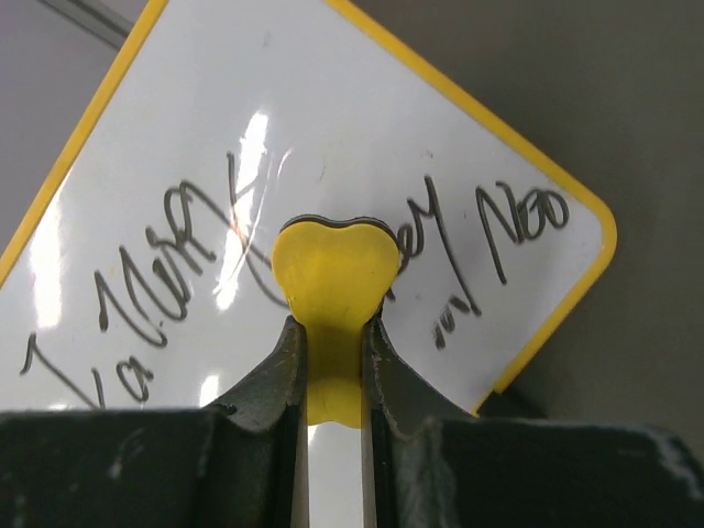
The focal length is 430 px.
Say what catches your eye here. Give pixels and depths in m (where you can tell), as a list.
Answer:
- whiteboard (330, 143)
- small yellow bone-shaped eraser (333, 287): 0.126 m

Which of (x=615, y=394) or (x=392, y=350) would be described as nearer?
(x=392, y=350)

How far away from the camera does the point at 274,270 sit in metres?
0.12

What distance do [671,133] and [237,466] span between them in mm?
235

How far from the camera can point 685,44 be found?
202mm

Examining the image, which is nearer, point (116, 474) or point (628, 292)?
point (116, 474)

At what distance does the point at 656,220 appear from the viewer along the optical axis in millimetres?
193

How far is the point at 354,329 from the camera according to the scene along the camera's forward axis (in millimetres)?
129

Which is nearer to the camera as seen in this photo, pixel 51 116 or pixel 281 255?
pixel 281 255

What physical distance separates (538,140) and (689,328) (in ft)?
0.38

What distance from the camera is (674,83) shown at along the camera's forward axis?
200 mm

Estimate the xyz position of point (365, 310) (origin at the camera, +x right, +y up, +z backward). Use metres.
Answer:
(0.004, -0.013, -0.128)

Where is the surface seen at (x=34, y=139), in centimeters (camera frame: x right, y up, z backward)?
(-34.9, 14.1, -46.8)

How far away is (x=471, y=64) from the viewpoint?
0.858ft

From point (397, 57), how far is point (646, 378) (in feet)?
0.55

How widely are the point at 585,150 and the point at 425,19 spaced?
0.481ft

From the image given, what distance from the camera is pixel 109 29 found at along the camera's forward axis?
19.48 inches

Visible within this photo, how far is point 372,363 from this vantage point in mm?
111
